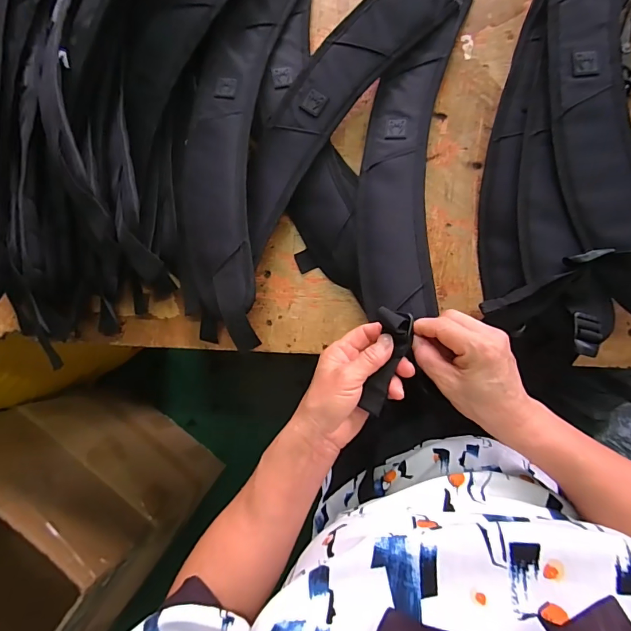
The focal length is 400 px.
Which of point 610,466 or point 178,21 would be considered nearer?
point 610,466

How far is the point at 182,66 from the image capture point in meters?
0.420

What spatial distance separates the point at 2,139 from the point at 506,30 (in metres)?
0.574

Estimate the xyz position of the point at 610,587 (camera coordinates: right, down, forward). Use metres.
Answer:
(0.159, 0.145, 0.219)

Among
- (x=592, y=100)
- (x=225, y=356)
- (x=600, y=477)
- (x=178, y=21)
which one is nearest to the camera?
(x=600, y=477)

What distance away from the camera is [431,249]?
44.8 centimetres

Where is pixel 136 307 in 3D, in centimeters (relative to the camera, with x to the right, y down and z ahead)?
(-20.5, -1.0, 46.7)

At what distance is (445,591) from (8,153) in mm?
553

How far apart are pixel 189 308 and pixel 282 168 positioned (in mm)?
189

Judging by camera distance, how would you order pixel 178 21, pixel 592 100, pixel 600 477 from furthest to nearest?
1. pixel 178 21
2. pixel 592 100
3. pixel 600 477

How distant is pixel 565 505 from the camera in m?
0.342

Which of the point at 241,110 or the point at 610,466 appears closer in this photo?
the point at 610,466

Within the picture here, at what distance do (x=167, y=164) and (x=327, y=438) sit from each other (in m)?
0.341

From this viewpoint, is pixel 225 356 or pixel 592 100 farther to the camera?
pixel 225 356

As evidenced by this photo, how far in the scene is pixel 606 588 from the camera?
0.717 ft

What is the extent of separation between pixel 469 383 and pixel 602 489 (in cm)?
12.4

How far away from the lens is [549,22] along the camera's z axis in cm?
37.9

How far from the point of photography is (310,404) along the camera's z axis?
1.134 ft

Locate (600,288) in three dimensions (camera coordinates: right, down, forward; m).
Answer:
(0.268, -0.026, 0.366)

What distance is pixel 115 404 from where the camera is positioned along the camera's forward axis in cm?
105.0

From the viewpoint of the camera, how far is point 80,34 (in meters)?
0.390

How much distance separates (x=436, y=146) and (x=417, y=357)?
25.8 cm

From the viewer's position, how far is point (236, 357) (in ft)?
3.959
